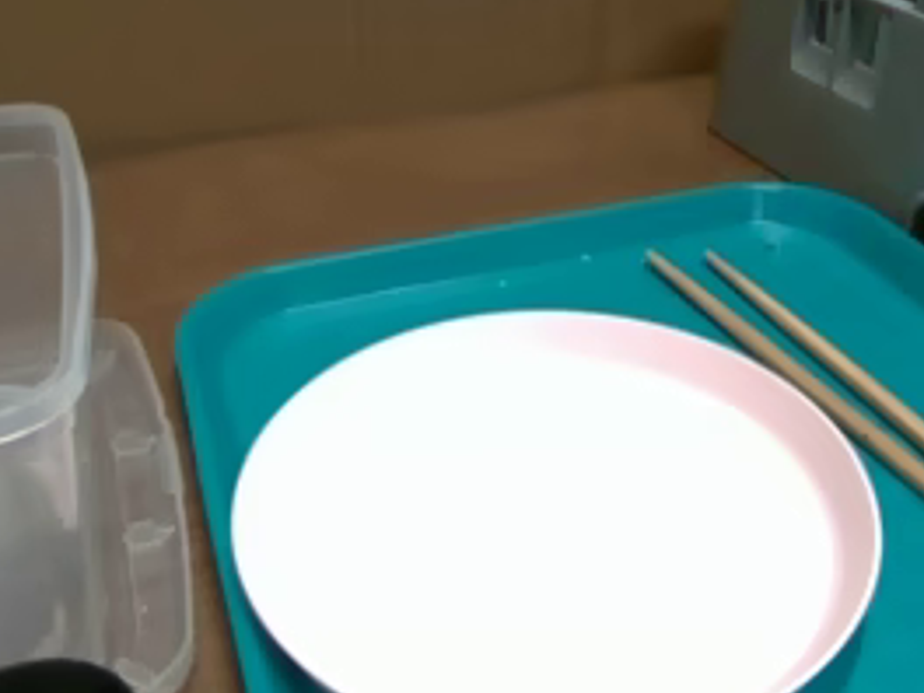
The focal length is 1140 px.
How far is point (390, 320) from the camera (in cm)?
45.2
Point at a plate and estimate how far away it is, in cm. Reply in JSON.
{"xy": [558, 512], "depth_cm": 35.1}
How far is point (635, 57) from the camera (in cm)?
67.4
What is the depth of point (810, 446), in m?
0.359
